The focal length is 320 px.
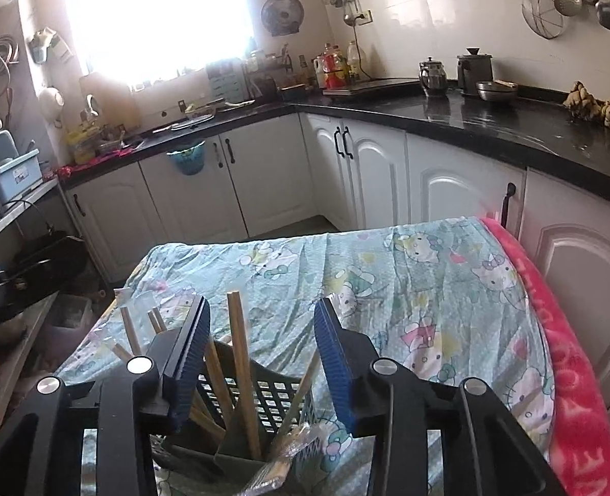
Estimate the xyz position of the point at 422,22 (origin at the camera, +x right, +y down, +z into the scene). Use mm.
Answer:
(574, -989, 1076)

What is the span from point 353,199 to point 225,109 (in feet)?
3.235

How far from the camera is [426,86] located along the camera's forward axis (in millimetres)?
971

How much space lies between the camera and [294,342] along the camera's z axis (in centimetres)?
41.2

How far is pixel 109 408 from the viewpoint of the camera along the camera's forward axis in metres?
0.055

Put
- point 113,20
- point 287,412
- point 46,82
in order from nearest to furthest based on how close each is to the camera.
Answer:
point 287,412, point 46,82, point 113,20

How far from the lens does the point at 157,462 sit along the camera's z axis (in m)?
0.254

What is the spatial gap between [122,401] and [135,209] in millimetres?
1547

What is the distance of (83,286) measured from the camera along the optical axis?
1.265m

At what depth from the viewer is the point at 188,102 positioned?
170.4 cm

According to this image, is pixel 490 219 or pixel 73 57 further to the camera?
pixel 73 57

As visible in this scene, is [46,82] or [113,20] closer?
[46,82]

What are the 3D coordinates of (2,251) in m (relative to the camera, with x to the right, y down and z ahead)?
(-1.450, 0.047, 0.990)

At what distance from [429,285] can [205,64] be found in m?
1.881

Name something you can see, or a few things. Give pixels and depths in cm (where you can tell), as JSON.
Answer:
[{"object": "black L-shaped countertop", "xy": [494, 118], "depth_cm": 59.1}, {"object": "pink blanket", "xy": [570, 405]}, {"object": "dark perforated utensil caddy", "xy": [274, 397], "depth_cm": 24.8}, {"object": "pale blue cartoon-cat cloth", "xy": [417, 281], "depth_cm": 46.2}]

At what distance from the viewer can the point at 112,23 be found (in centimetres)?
132.8

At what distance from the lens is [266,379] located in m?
0.236

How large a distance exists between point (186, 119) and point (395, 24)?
4.281 feet
